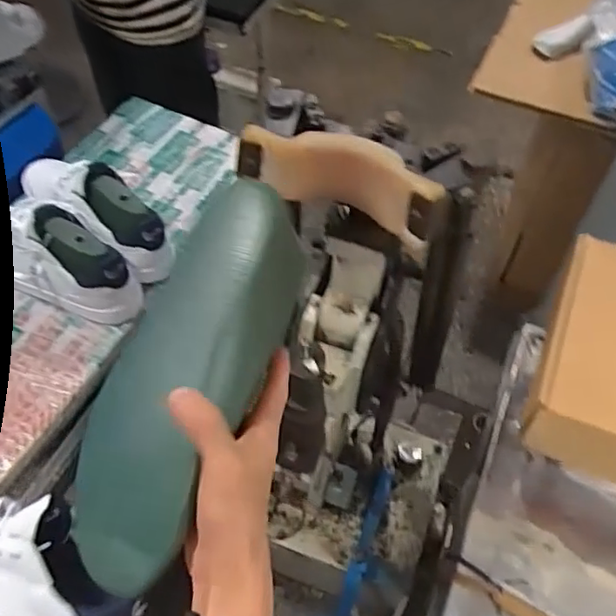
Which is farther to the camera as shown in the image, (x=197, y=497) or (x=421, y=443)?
(x=421, y=443)

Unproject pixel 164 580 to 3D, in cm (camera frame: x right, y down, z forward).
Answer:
(-31.3, 59.3, 134.2)

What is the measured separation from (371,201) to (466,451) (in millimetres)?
1143

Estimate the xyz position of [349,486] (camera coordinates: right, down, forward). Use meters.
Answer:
(0.074, 0.320, 1.106)

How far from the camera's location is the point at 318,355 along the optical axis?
2.053ft

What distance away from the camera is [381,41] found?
92.85 inches

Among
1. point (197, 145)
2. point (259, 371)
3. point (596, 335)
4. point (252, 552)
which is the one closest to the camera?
point (252, 552)

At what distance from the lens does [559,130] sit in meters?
1.446

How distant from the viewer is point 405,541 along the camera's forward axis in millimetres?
1186

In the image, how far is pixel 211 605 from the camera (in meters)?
0.378

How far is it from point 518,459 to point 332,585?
722 mm

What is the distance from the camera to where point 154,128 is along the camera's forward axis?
3.694 feet

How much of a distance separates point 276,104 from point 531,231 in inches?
49.48

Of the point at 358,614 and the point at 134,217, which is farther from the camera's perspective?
the point at 358,614

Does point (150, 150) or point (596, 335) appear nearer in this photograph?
point (596, 335)

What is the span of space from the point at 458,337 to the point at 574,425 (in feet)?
3.767

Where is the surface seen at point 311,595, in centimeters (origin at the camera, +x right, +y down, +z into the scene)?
(0.7, 63.3, 136.0)

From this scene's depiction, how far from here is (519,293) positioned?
5.674 feet

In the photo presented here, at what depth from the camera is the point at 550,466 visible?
79.5cm

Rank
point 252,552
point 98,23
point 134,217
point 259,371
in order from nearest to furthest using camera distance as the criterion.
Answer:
point 252,552, point 259,371, point 134,217, point 98,23

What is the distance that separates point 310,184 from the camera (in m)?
0.595

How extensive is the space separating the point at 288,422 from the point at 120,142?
65.5cm

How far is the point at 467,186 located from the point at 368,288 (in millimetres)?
237
